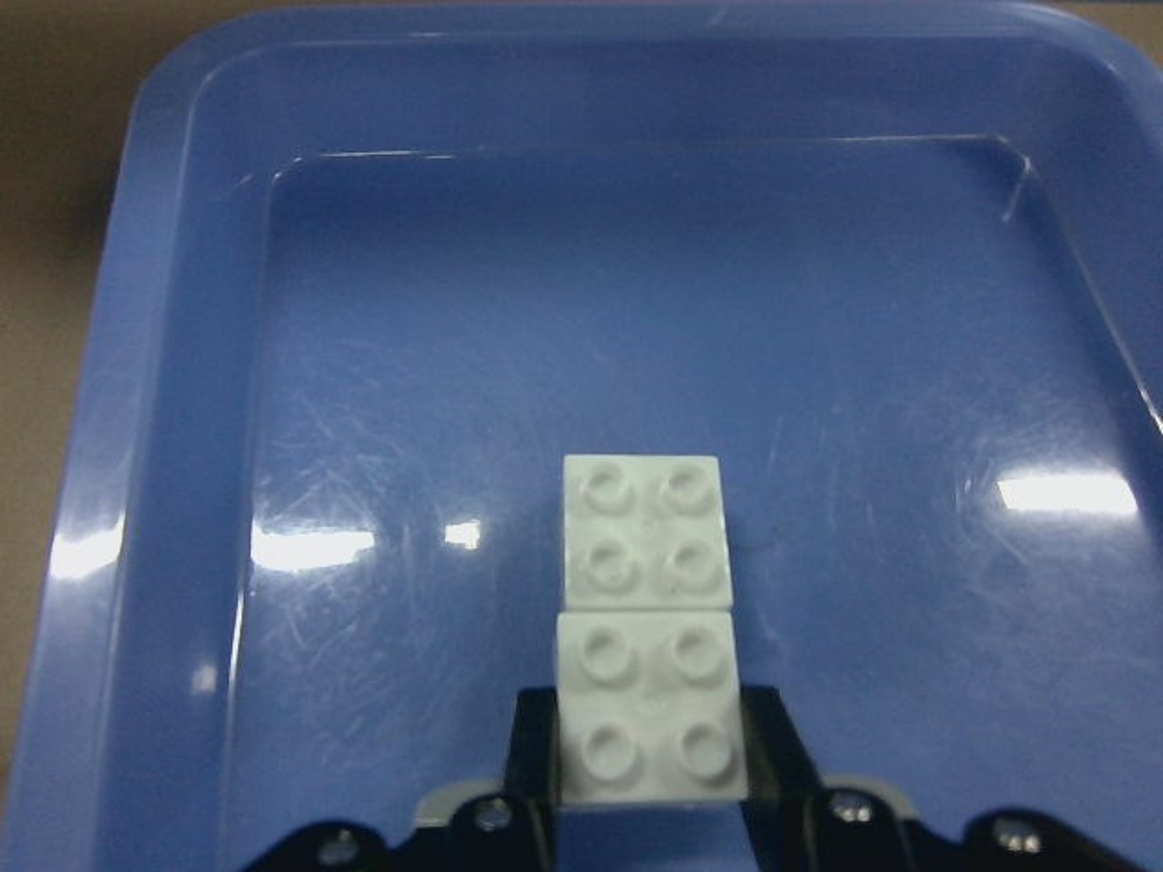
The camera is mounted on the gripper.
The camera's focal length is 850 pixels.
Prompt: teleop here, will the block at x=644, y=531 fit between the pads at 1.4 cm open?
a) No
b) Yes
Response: a)

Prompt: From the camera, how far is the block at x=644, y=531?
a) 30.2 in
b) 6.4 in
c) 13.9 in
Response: b)

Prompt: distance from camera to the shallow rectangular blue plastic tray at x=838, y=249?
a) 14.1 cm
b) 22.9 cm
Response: b)

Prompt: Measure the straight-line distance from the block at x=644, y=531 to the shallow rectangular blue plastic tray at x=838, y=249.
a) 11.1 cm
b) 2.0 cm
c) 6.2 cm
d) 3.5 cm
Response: a)

